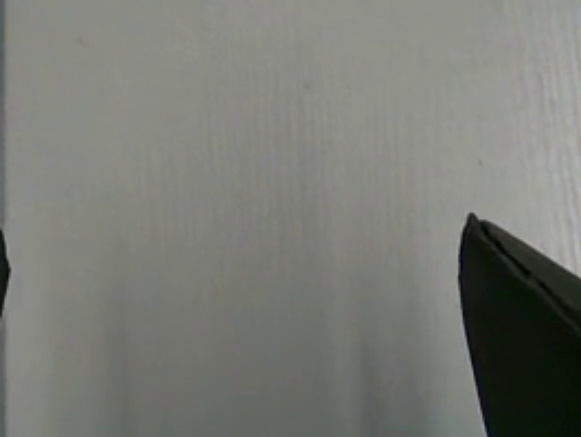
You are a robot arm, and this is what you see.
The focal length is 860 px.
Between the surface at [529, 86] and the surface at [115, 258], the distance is 17.5 cm.
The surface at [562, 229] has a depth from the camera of 31.0 cm.
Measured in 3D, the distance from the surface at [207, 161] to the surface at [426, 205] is 8.8 cm.
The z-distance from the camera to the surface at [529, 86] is 31.6 cm.
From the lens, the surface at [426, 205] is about 32.2 cm away.
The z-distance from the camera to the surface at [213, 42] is 34.7 cm.
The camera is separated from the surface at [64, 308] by 35.3 cm.
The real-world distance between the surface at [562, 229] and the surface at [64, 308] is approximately 19.7 cm.
